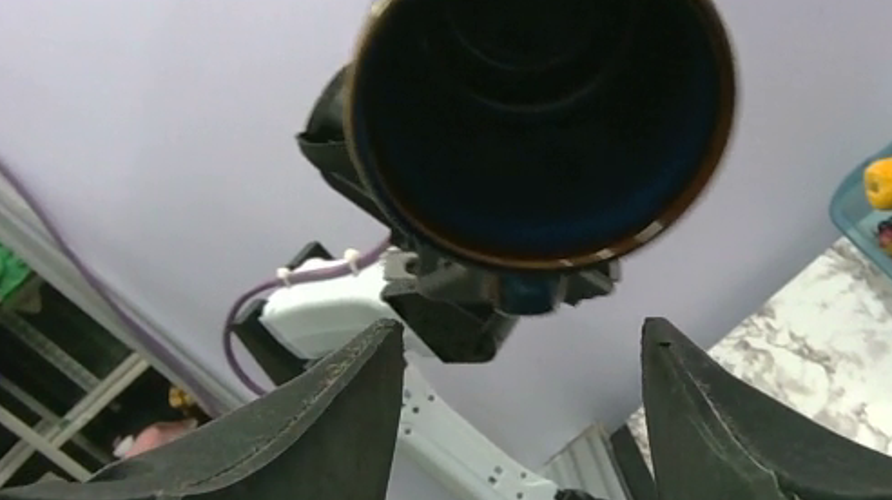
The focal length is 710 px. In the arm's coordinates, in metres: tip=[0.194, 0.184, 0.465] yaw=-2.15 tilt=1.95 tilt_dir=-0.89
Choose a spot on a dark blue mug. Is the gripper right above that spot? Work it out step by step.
Dark blue mug: pixel (539, 93)
Spot straight below the gripper: (521, 331)
Offset right in the image ≈ 0.029 m
Offset up in the image ≈ 0.045 m
Image right, in the arm's axes = (cos(yaw), sin(yaw)) = (cos(-2.15), sin(-2.15)) = (-0.547, -0.837)
Image up, in the arm's axes = (-sin(yaw), cos(yaw)) = (0.837, -0.547)
Move = offset right · image right + offset up · image up = 0.029 · (-0.547, -0.837) + 0.045 · (0.837, -0.547) = (0.022, -0.049) m
New position = tip + move = (0.194, 0.184) + (0.022, -0.049) = (0.216, 0.135) m
Distance to move = √(0.022² + (-0.049)²) = 0.054 m
Lined up (within 0.02 m)? 0.054 ≥ 0.02, so no
